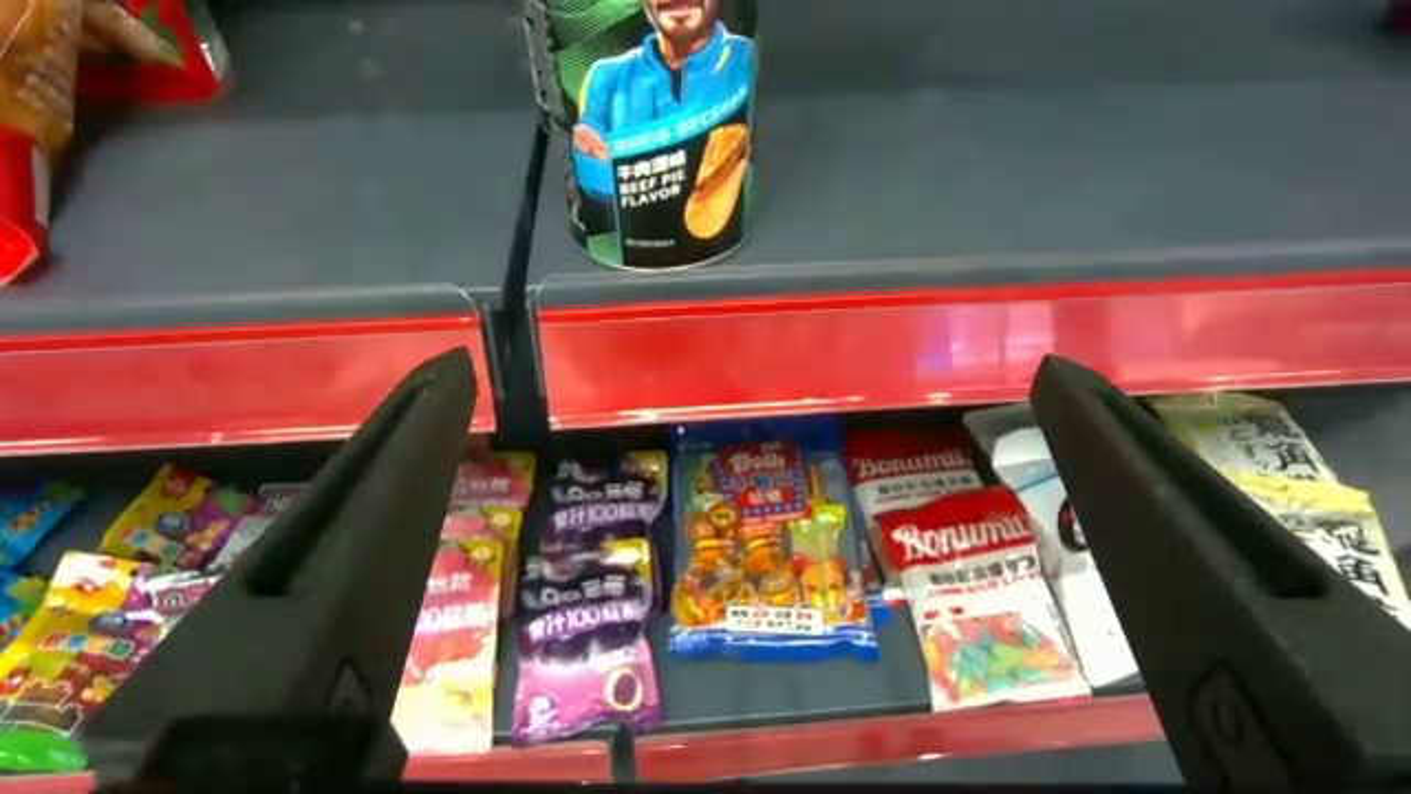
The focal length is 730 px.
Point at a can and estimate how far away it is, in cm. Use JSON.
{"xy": [644, 62], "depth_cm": 19.6}
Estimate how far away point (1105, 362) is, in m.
0.246
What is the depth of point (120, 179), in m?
0.290
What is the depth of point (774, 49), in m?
0.372
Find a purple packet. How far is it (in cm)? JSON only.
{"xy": [585, 687], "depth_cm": 54.0}
